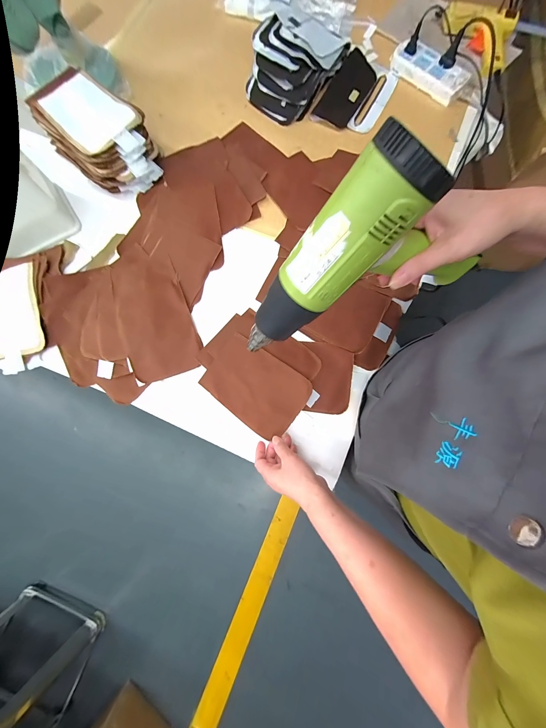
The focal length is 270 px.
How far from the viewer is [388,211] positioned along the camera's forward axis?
20.0 centimetres

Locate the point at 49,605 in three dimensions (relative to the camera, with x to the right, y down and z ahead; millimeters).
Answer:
(-1004, 1088, 1200)

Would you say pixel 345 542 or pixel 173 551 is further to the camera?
pixel 173 551

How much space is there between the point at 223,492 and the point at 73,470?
38.41 inches

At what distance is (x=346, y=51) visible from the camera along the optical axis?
616 millimetres

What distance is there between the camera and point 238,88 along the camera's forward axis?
643 millimetres

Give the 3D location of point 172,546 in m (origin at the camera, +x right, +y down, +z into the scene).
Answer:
(-0.621, 1.128, 1.650)

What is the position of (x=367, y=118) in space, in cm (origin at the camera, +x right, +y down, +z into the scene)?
(22.0, -57.3, 61.7)

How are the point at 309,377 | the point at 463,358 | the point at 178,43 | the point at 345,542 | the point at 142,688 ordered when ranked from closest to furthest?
1. the point at 463,358
2. the point at 345,542
3. the point at 309,377
4. the point at 178,43
5. the point at 142,688

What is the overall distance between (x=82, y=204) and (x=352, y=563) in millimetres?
860

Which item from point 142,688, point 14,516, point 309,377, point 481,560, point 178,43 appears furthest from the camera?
point 14,516

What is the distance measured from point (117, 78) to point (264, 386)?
0.86 m

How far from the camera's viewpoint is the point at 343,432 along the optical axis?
50.0 centimetres

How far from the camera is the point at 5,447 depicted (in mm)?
1543

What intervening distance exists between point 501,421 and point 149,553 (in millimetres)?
1958

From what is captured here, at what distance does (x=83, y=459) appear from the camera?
1739mm

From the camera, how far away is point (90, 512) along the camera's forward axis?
5.239 ft

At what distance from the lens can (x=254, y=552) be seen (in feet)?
5.98

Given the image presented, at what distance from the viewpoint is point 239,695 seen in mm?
1090

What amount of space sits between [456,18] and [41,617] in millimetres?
2524

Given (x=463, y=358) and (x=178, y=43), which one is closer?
(x=463, y=358)

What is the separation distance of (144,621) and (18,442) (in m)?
1.23

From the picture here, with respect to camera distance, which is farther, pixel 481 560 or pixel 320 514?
pixel 320 514
